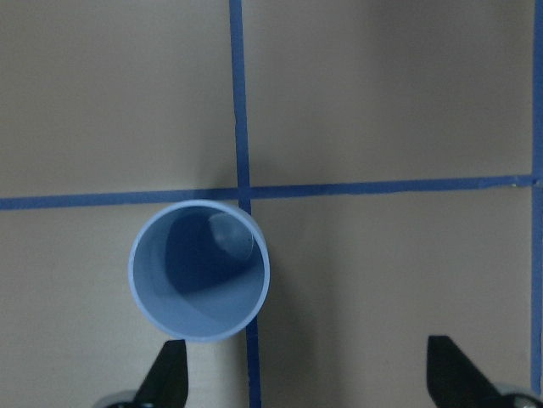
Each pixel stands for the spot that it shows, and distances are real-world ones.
Q1. Between the point at (306, 161) and the point at (520, 168), how far is it?
A1. 177 mm.

Q2. Let me know the depth of the point at (306, 161).
A2. 320 mm.

Q3. What distance is there between the point at (182, 28) and the point at (327, 320)?
A3. 263 mm.

Q4. In this photo, does the point at (327, 320) lie less than 200 mm from the point the shot was taken from? True or false?
A4. False.

Q5. what's the real distance the point at (316, 44) to the point at (488, 151)
A5. 165 mm.

Q6. Give me the depth of the point at (316, 44).
A6. 313 mm.

